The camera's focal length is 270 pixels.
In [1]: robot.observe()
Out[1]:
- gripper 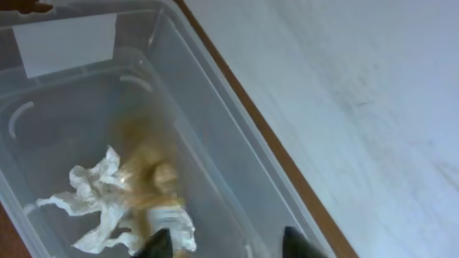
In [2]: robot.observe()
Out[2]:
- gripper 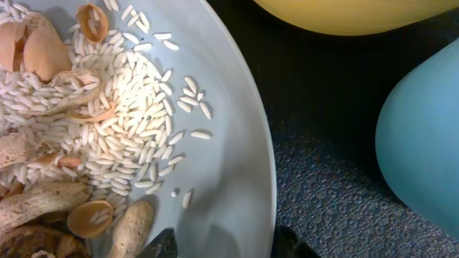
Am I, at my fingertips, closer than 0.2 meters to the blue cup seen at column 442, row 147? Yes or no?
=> yes
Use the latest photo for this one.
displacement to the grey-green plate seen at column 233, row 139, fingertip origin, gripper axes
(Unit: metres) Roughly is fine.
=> Roughly 0.00 meters to the right, 0.03 meters up and 0.02 meters forward.
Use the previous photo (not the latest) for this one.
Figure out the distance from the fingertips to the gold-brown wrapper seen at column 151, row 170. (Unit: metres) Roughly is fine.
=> Estimated at 0.21 meters.
